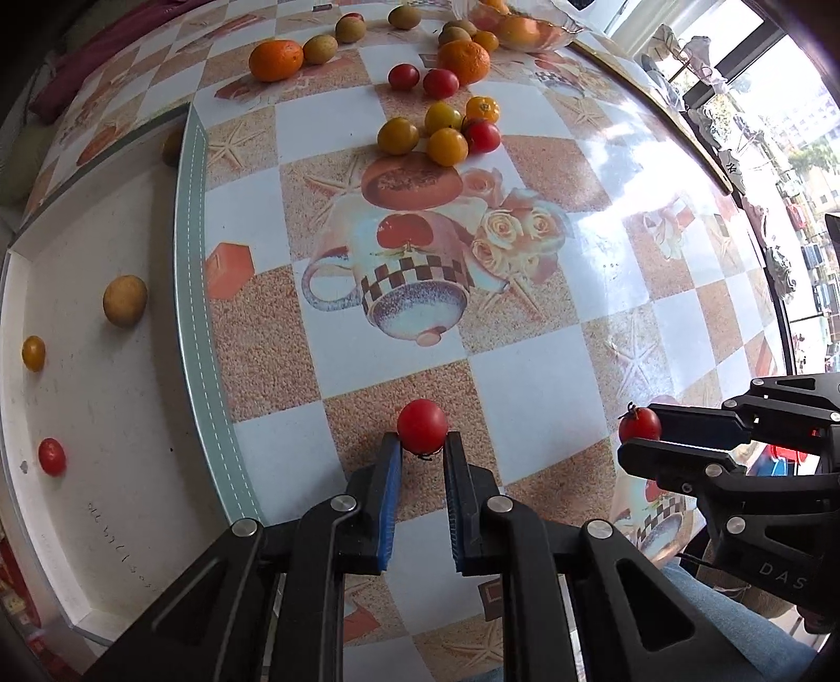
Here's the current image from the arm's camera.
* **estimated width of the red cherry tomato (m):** 0.019
